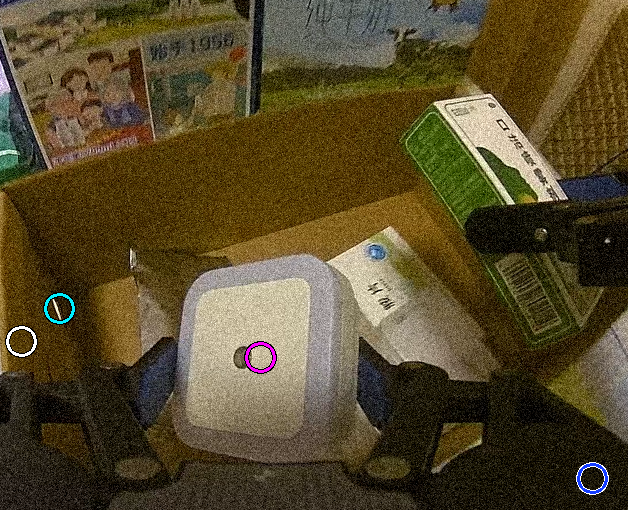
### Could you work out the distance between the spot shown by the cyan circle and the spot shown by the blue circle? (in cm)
29.9 centimeters.

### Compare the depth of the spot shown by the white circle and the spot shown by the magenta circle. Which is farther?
The spot shown by the white circle.

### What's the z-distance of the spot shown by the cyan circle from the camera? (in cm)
25.4 centimeters.

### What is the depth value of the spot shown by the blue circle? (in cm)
5.2 centimeters.

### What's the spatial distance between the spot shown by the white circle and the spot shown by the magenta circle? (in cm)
12.5 centimeters.

